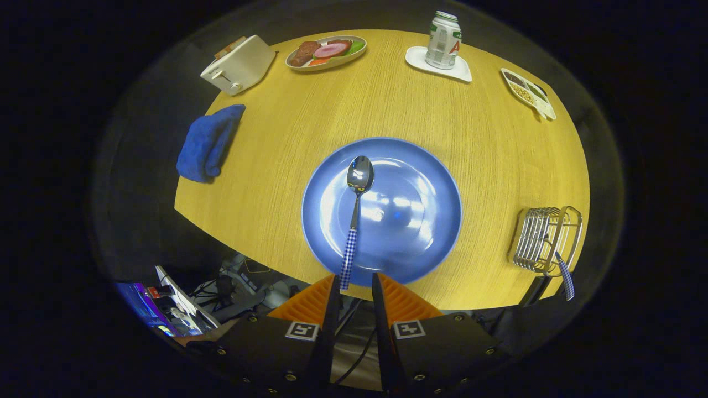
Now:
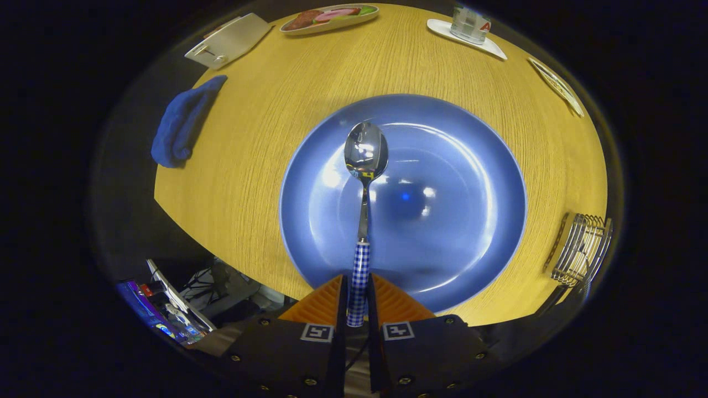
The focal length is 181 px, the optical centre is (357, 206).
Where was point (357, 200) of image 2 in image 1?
[350, 207]
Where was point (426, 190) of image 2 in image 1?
[395, 199]
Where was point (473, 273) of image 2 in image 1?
[433, 254]
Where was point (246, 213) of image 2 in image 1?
[272, 218]
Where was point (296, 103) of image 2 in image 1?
[308, 140]
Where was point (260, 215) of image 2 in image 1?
[284, 219]
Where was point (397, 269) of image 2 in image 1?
[379, 252]
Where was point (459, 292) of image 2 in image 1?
[423, 268]
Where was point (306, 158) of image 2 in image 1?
[318, 181]
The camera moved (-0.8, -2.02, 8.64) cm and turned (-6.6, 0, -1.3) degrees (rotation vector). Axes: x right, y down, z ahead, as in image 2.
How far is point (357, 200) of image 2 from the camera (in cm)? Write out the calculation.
Same point in image 1: (350, 207)
Lens distortion: small
Without the rotation = (350, 207) rotated by (6.6, 0, 1.3) degrees = (350, 186)
Shift in y = 186 - 200 = -14 px
Pixels from centre = 186 - 206 = -20 px
Depth = (focal length * move down - pixels from centre * move ahead) / shift = (181 * (-2.02) - (-20) * 8.64) / (-14) = (-365.62 - (-172.8)) / (-14) = -192.82 / (-14) = 13.8 cm
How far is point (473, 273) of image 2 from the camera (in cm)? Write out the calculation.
Same point in image 1: (433, 254)
Lens distortion: too large to triangulate
Depth: about 12.3 cm
